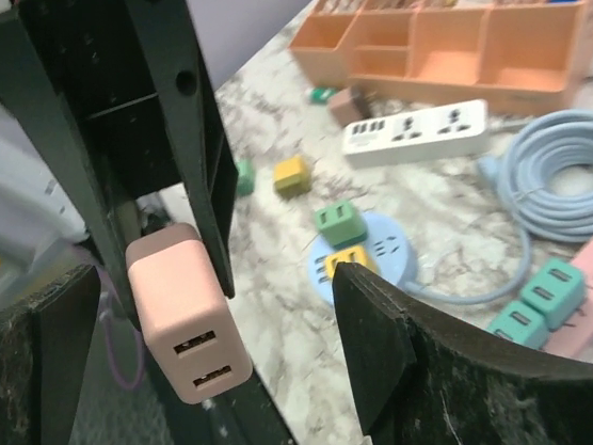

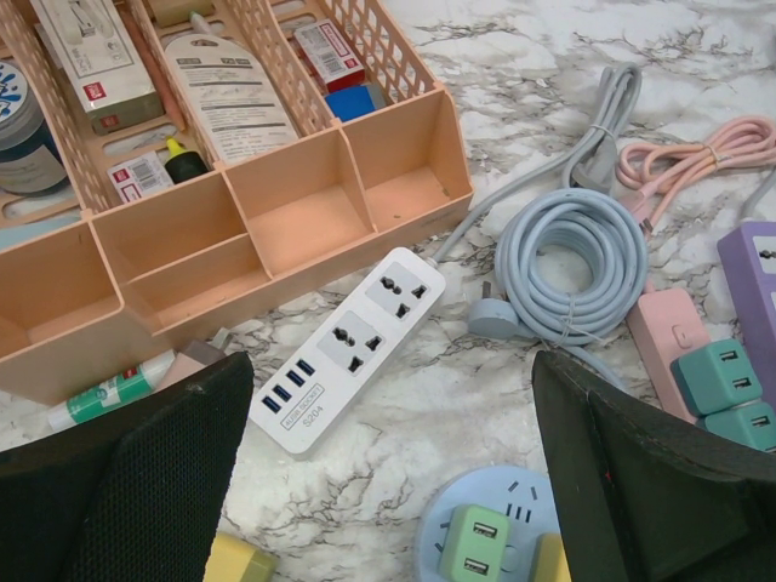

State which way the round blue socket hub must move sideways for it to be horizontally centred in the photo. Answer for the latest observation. Left.
